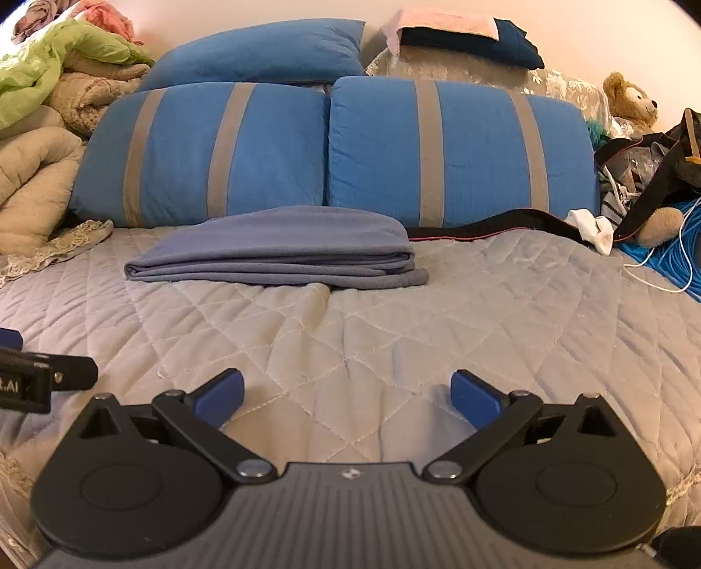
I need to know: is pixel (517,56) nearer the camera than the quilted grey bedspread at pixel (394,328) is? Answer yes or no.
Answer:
no
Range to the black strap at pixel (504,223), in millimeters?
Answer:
From the lens, the black strap at pixel (504,223) is about 494 mm away.
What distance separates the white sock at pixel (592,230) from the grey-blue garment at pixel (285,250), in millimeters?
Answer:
From the white sock at pixel (592,230) to the grey-blue garment at pixel (285,250) it is 513 mm.
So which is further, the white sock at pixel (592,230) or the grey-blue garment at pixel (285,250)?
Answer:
Of the white sock at pixel (592,230) and the grey-blue garment at pixel (285,250), the one farther from the camera is the white sock.
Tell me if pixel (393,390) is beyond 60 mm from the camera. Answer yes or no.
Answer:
yes
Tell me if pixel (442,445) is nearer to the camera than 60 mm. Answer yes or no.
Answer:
no
